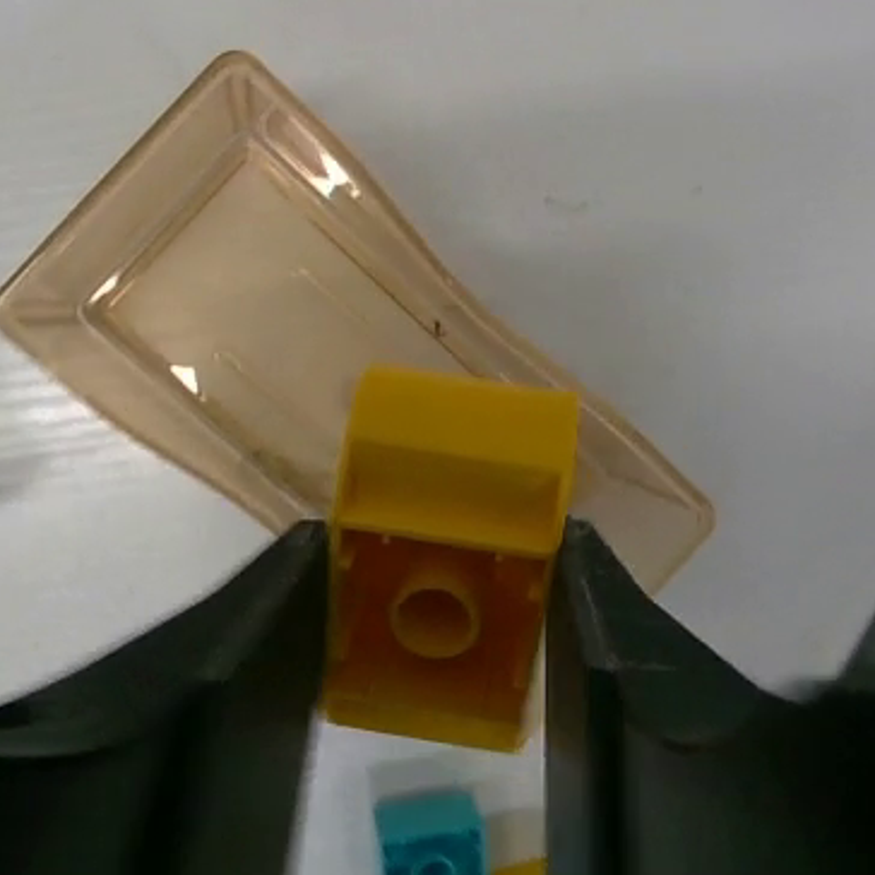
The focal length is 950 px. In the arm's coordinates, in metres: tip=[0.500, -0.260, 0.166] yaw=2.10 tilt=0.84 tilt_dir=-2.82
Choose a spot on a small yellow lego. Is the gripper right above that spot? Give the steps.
Small yellow lego: at (455, 465)
Spot straight below the gripper: (413, 544)
Error right in the picture: about 0.004 m
Error up in the picture: about 0.014 m
Picture right, in the arm's axes = (cos(yaw), sin(yaw)) = (cos(2.10), sin(2.10)) = (-0.505, 0.863)
Picture up, in the arm's axes = (-sin(yaw), cos(yaw)) = (-0.863, -0.505)
Move = error right * picture right + error up * picture up = 0.004 * (-0.505, 0.863) + 0.014 * (-0.863, -0.505) = (-0.014, -0.004) m
New position = tip + move = (0.500, -0.260) + (-0.014, -0.004) = (0.486, -0.264) m
Length of the move = sqrt((-0.014)^2 + (-0.004)^2) = 0.015 m
Lined up (within 0.02 m)? 0.015 < 0.02, so yes
